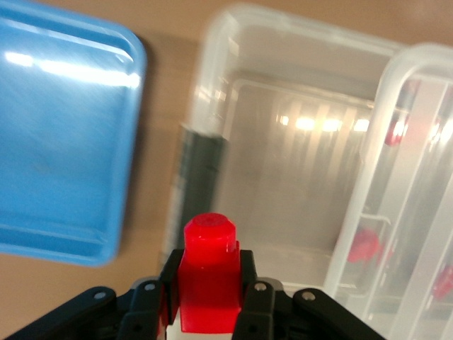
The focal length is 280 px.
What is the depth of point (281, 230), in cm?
43.4
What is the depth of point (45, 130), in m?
0.372
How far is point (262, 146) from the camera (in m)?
0.399
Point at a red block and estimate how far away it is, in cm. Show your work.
Location: (207, 265)
Endpoints: (178, 273), (240, 273)
Span in pixels = 240 - 178 = 62 px
Actual span ≈ 3.0 cm
Distance from the camera = focal length × actual span / span in pixels = 280 × 3.0 / 62 = 13.5 cm
